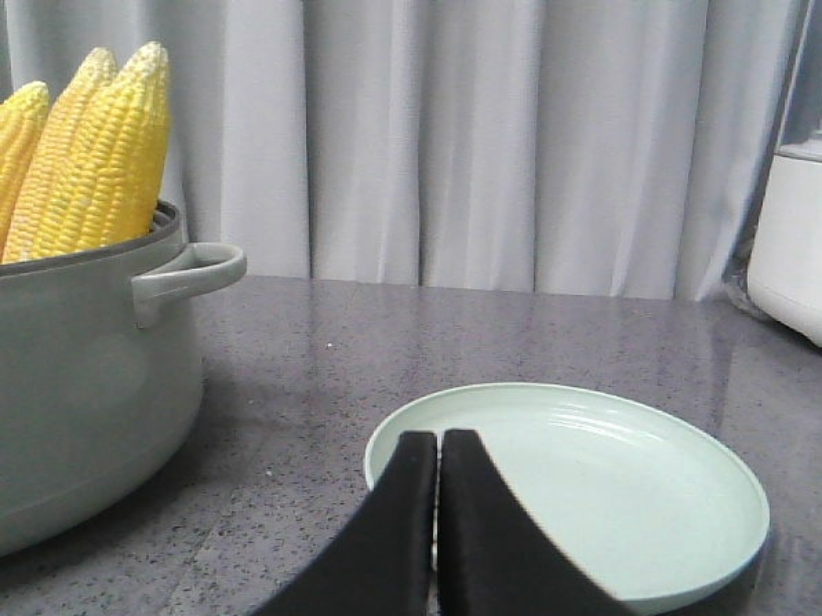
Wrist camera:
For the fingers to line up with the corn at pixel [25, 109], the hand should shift 25.2cm to the left.
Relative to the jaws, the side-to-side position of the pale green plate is 10.8cm to the right.
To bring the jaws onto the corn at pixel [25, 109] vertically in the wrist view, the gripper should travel 3.7cm up.
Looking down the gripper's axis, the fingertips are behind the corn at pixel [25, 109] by 33.0cm.
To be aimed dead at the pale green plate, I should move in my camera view down.
